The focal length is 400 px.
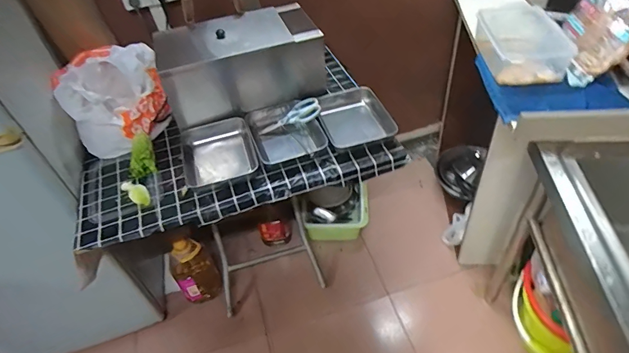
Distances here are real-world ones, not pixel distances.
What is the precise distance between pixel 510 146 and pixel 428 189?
74.0cm

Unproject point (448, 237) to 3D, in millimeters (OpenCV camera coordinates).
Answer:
(542, 247, 1632)

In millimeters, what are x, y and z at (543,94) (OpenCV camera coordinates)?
(611, -218, 1073)

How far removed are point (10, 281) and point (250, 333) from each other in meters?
0.828

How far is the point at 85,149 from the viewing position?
50.89 inches

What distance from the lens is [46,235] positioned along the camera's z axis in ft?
4.041

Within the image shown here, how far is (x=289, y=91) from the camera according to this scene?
4.325 feet

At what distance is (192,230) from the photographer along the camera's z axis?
1.764 m

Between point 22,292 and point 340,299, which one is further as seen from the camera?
point 340,299

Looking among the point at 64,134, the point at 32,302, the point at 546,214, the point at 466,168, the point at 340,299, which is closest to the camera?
the point at 546,214

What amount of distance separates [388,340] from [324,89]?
0.970 meters

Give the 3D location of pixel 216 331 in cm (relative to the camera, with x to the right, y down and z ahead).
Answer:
(-38.9, 61.6, 159.5)

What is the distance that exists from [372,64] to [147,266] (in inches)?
52.78

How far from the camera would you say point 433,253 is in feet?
5.659

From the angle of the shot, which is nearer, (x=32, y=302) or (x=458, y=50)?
(x=32, y=302)

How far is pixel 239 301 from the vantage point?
163.9cm

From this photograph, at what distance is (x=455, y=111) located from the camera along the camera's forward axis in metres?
1.872

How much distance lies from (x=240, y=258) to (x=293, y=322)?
378mm

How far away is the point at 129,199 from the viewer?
1.087 metres

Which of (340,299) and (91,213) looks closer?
(91,213)

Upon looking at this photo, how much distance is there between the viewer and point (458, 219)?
5.336 feet

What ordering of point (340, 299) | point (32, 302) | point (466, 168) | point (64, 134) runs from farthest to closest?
point (466, 168) > point (340, 299) > point (32, 302) > point (64, 134)

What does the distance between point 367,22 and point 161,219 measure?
40.39 inches
